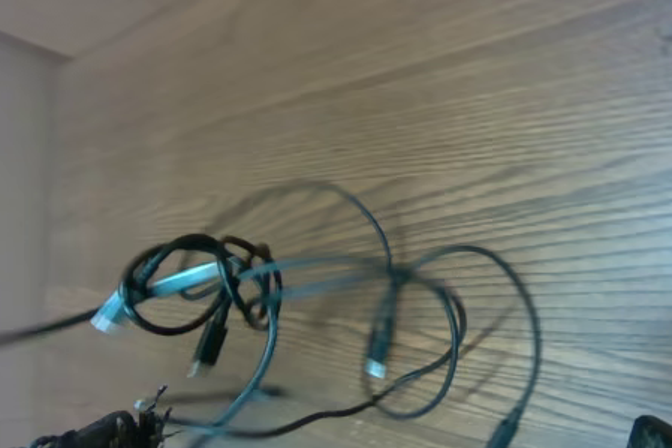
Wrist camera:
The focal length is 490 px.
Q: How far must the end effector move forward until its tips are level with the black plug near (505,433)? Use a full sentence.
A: Projected onto the approach axis, the distance from the fingertips to the black plug near (505,433) comes to 0.182 m.
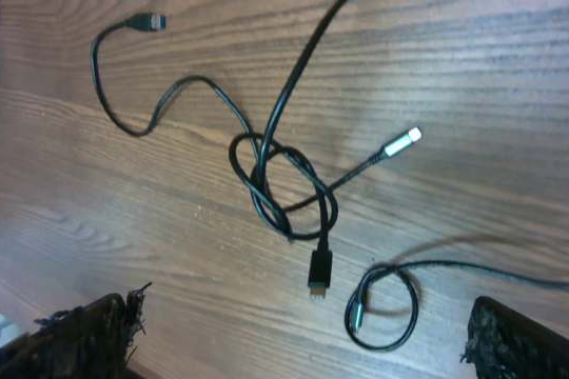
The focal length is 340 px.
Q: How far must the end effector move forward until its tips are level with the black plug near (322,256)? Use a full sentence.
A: Projected onto the approach axis, the distance from the fingertips to the black plug near (322,256) comes to 0.091 m.
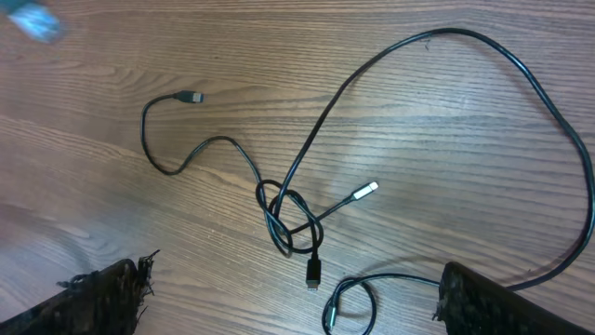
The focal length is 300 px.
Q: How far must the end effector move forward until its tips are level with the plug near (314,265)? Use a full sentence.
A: Projected onto the approach axis, the distance from the fingertips to the plug near (314,265) comes to 0.128 m.
